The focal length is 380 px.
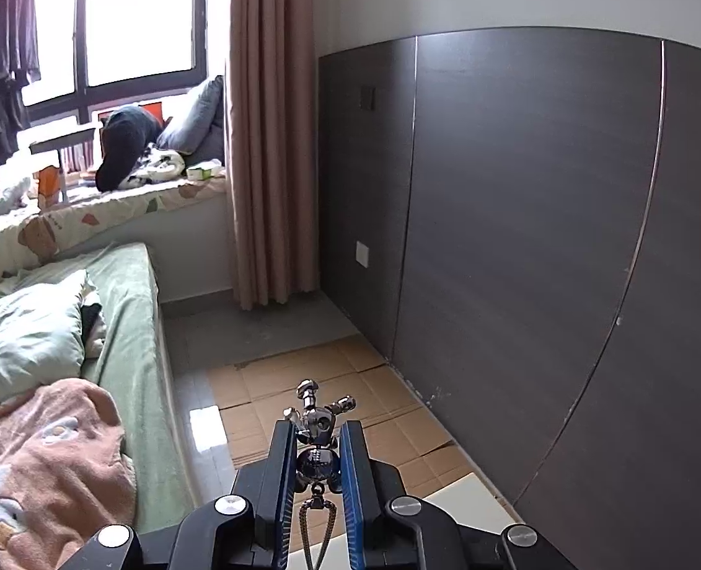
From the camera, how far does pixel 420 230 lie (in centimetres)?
117.9

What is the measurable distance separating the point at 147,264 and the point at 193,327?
50.3cm

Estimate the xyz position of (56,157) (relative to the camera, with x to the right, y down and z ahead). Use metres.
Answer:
(-1.292, -0.634, 1.277)

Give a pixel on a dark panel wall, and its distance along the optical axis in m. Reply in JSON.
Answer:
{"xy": [561, 244], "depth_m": 0.728}

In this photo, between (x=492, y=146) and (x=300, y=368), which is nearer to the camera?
(x=492, y=146)

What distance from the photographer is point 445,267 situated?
110.0 centimetres

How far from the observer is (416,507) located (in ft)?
0.237

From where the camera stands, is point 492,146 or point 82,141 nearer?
point 492,146

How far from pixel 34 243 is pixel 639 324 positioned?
203.5 cm

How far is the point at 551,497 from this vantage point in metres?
0.781

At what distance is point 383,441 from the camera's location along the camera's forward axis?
1.150 m

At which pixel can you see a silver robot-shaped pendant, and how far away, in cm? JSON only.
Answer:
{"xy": [317, 430], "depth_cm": 12.1}

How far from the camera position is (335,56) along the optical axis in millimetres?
1416

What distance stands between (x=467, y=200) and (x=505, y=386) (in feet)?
1.641

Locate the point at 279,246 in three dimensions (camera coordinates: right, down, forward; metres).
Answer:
(-0.313, -0.174, 1.675)

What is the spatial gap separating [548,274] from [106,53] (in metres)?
2.624

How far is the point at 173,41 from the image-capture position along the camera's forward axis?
192.5 centimetres

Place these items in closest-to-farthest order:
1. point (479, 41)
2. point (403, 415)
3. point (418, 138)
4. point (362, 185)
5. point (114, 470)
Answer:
point (114, 470), point (479, 41), point (418, 138), point (403, 415), point (362, 185)

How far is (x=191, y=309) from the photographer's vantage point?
175.2 cm

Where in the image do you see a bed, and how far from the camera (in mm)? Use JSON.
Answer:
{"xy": [3, 399], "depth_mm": 526}
